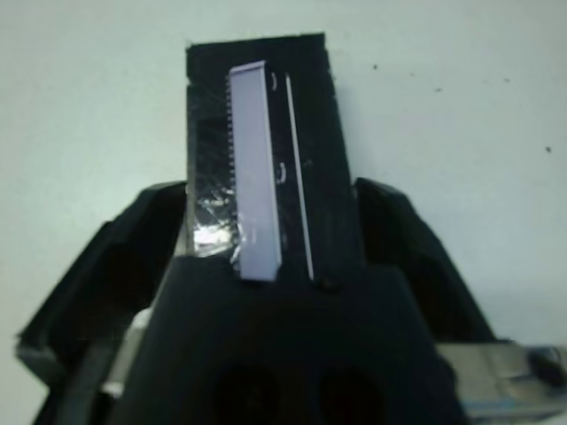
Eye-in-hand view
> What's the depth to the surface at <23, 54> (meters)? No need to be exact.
~0.14 m.
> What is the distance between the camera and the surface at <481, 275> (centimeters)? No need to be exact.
~12 cm.
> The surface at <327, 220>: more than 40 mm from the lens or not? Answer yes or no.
Yes.
